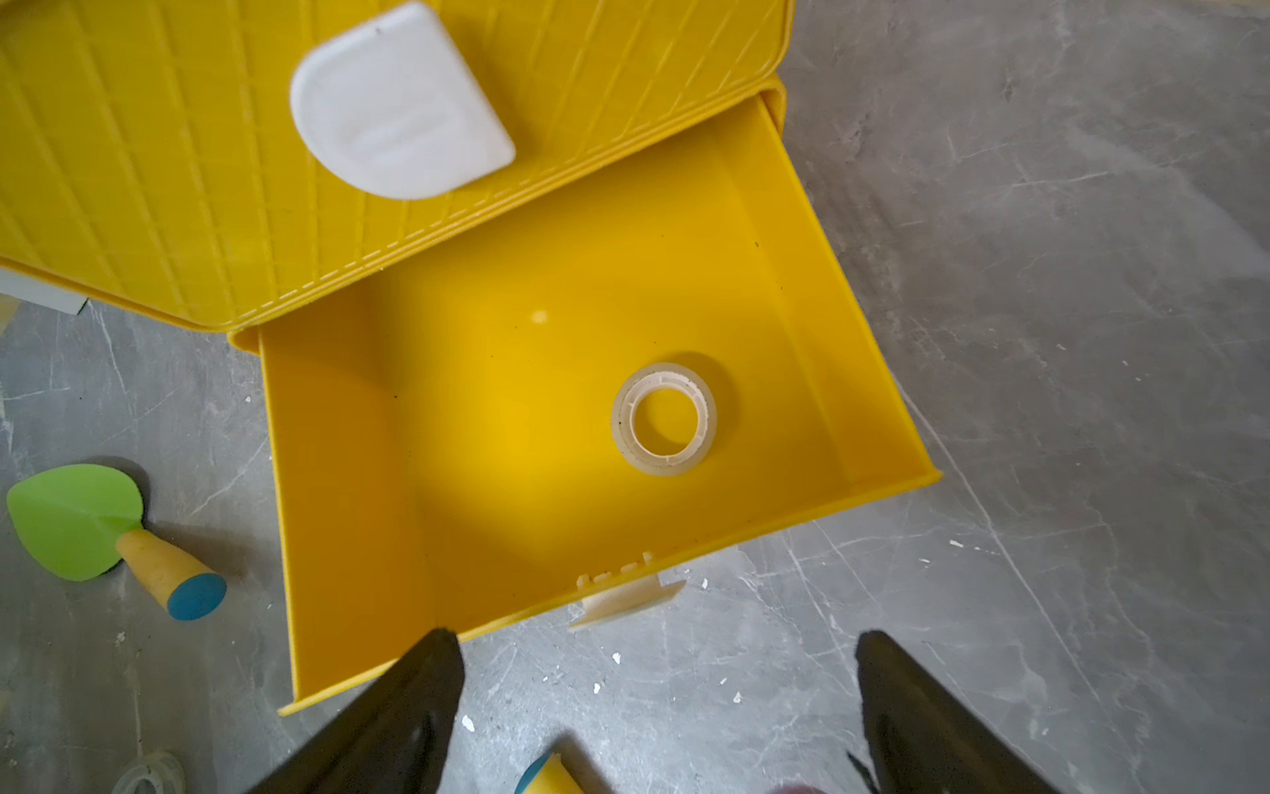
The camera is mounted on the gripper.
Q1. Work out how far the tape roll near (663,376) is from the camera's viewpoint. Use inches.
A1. It's roughly 7.0 in from the lens.

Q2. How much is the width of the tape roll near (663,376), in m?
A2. About 0.041 m.

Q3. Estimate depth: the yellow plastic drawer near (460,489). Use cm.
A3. It's about 19.0 cm away.

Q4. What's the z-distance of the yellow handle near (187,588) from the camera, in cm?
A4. I'd say 25.2 cm.

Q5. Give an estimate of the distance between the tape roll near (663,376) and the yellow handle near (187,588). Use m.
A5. Estimated: 0.299 m.

